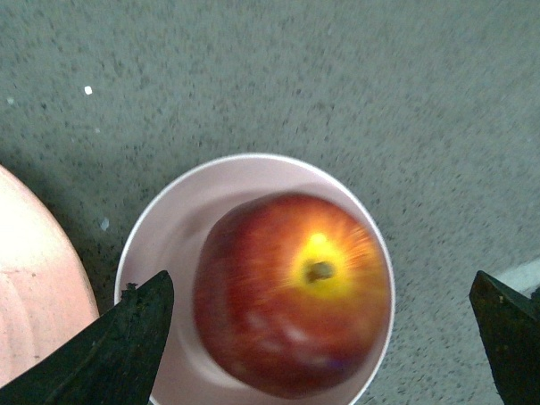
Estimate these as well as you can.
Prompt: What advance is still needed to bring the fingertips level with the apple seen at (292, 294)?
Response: 0.9 cm

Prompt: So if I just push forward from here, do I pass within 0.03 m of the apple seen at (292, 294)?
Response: yep

